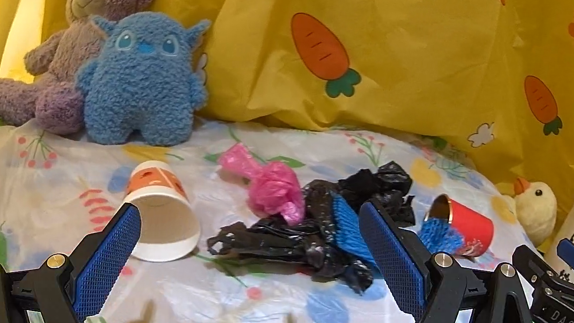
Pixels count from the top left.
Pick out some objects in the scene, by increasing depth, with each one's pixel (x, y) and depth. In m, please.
1. blue bristle brush: [98, 261], 0.071 m
2. black plastic bag: [310, 243], 0.209 m
3. white paper cup: [170, 229], 0.211 m
4. blue bristle brush: [436, 234], 0.228 m
5. black plastic bag: [390, 185], 0.252 m
6. pink plastic bag: [274, 188], 0.261 m
7. blue plush toy: [142, 78], 0.337 m

